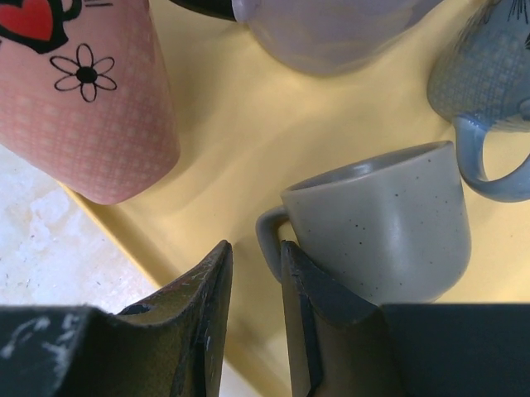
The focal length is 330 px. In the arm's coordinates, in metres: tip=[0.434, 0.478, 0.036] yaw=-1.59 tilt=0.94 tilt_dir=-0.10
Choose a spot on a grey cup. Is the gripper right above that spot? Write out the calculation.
Grey cup: at (382, 222)
Spot straight below the gripper: (256, 244)
Offset right in the picture ≈ 0.034 m
Offset up in the picture ≈ 0.011 m
Picture right, in the arm's axes = (cos(yaw), sin(yaw)) = (cos(-1.59), sin(-1.59)) = (-0.019, -1.000)
Picture up, in the arm's axes = (-sin(yaw), cos(yaw)) = (1.000, -0.019)
Move = offset right * picture right + offset up * picture up = 0.034 * (-0.019, -1.000) + 0.011 * (1.000, -0.019) = (0.010, -0.034) m
Goal = tip + move = (0.434, 0.478) + (0.010, -0.034) = (0.444, 0.444) m
Length of the move = sqrt(0.010^2 + (-0.034)^2) = 0.035 m
Lined up (within 0.02 m)? 0.035 >= 0.02, so no
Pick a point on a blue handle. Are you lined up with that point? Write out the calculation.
Blue handle: at (512, 188)
Spot straight below the gripper: (256, 244)
Offset right in the picture ≈ 0.082 m
Offset up in the picture ≈ 0.023 m
Picture right, in the arm's axes = (cos(yaw), sin(yaw)) = (cos(-1.59), sin(-1.59)) = (-0.019, -1.000)
Picture up, in the arm's axes = (-sin(yaw), cos(yaw)) = (1.000, -0.019)
Move = offset right * picture right + offset up * picture up = 0.082 * (-0.019, -1.000) + 0.023 * (1.000, -0.019) = (0.021, -0.082) m
Goal = tip + move = (0.434, 0.478) + (0.021, -0.082) = (0.455, 0.396) m
Length of the move = sqrt(0.021^2 + (-0.082)^2) = 0.085 m
Lined up (within 0.02 m)? 0.085 >= 0.02, so no
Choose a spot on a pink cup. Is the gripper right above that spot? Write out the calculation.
Pink cup: at (87, 109)
Spot straight below the gripper: (256, 244)
Offset right in the picture ≈ -0.052 m
Offset up in the picture ≈ 0.041 m
Picture right, in the arm's axes = (cos(yaw), sin(yaw)) = (cos(-1.59), sin(-1.59)) = (-0.019, -1.000)
Picture up, in the arm's axes = (-sin(yaw), cos(yaw)) = (1.000, -0.019)
Move = offset right * picture right + offset up * picture up = -0.052 * (-0.019, -1.000) + 0.041 * (1.000, -0.019) = (0.042, 0.051) m
Goal = tip + move = (0.434, 0.478) + (0.042, 0.051) = (0.476, 0.529) m
Length of the move = sqrt(0.042^2 + 0.051^2) = 0.066 m
Lined up (within 0.02 m)? 0.066 >= 0.02, so no
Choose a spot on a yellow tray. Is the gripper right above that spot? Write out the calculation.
Yellow tray: at (263, 126)
Spot straight below the gripper: (256, 244)
Offset right in the picture ≈ 0.004 m
Offset up in the picture ≈ 0.057 m
Picture right, in the arm's axes = (cos(yaw), sin(yaw)) = (cos(-1.59), sin(-1.59)) = (-0.019, -1.000)
Picture up, in the arm's axes = (-sin(yaw), cos(yaw)) = (1.000, -0.019)
Move = offset right * picture right + offset up * picture up = 0.004 * (-0.019, -1.000) + 0.057 * (1.000, -0.019) = (0.057, -0.005) m
Goal = tip + move = (0.434, 0.478) + (0.057, -0.005) = (0.491, 0.473) m
Length of the move = sqrt(0.057^2 + (-0.005)^2) = 0.057 m
Lined up (within 0.02 m)? 0.057 >= 0.02, so no
